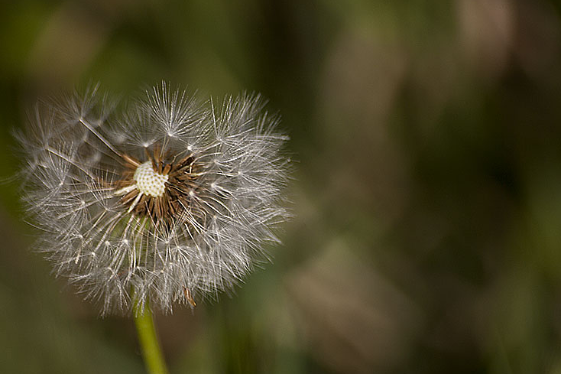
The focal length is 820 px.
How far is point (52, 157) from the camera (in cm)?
14.7
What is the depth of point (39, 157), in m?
0.148
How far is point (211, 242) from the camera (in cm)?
14.1
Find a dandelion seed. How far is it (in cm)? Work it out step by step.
Position in the image: (154, 194)
Edges: (23, 196), (283, 185)
Size in pixels = √((283 − 23)² + (196 − 185)²) = 260 px
Actual size ≈ 4.5 cm
Distance = focal length × actual size / size in pixels = 820 × 4.5 / 260 = 14.2 cm
